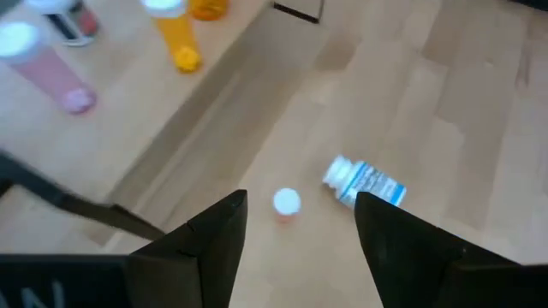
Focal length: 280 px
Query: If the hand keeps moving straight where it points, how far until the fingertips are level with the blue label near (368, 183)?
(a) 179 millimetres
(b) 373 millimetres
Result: a
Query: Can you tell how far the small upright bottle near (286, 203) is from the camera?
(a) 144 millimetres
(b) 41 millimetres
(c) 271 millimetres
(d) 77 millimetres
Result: c
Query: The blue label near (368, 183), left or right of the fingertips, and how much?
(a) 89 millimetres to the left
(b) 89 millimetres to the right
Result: b
